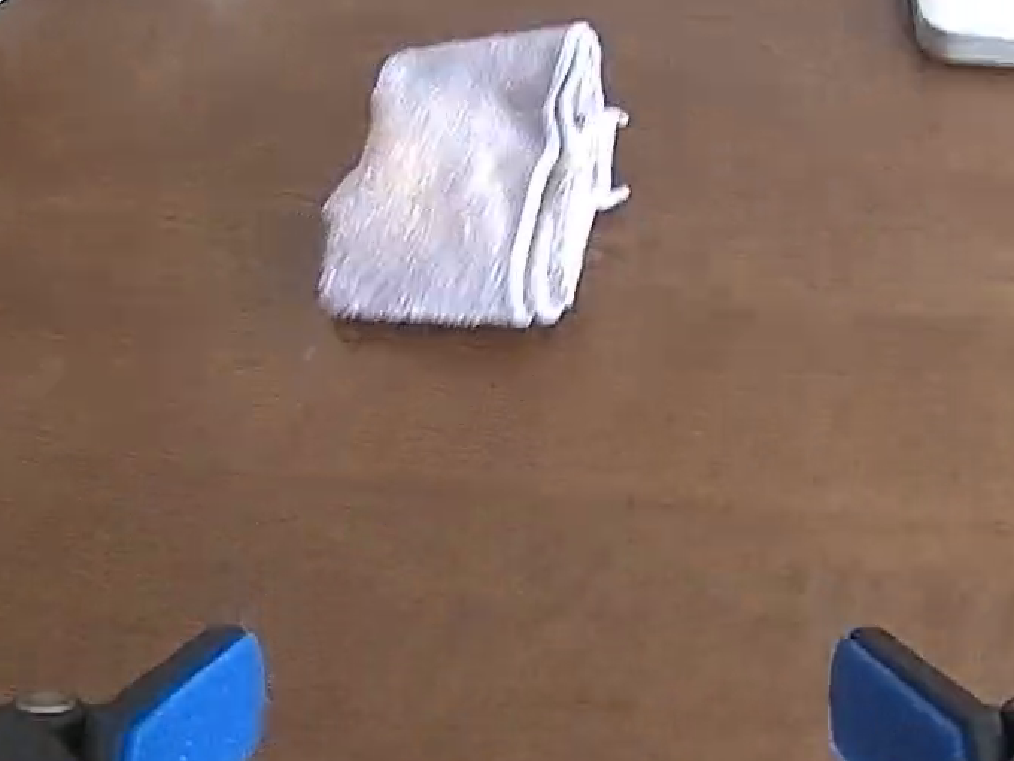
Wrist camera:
- How wide does the towel located at x=463, y=215 measure in centimetres? A rough figure will do.
- Just about 9 centimetres.
